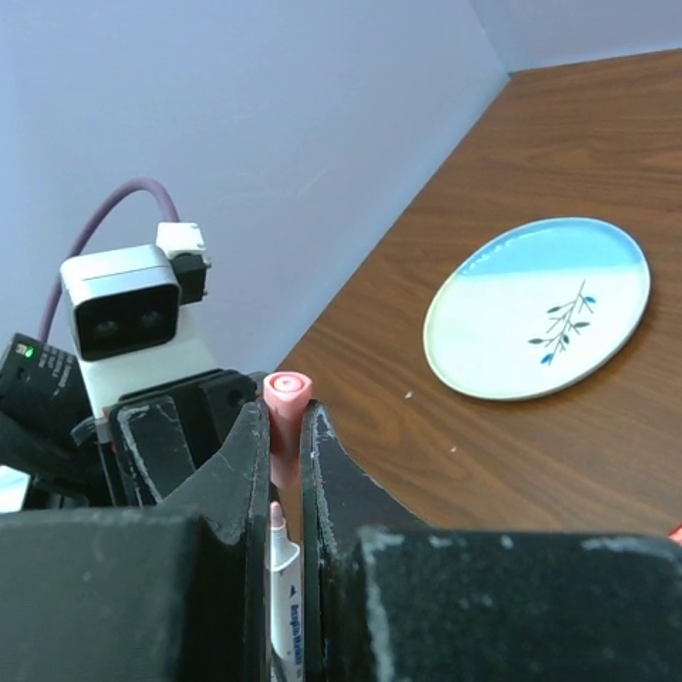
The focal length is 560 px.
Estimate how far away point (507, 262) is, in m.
0.574
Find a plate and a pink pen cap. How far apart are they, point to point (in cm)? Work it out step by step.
Plate: pixel (546, 301), depth ≈ 51.4 cm
Pink pen cap: pixel (287, 390), depth ≈ 13.6 cm
Offset in the image plane ≈ 24.3 cm
Depth offset = 51.4 - 13.6 = 37.8 cm
Distance = sqrt(offset in the image plane^2 + depth offset^2) = sqrt(24.3^2 + 37.8^2) = 44.9 cm
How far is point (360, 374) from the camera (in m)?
0.639
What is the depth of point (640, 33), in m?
0.632
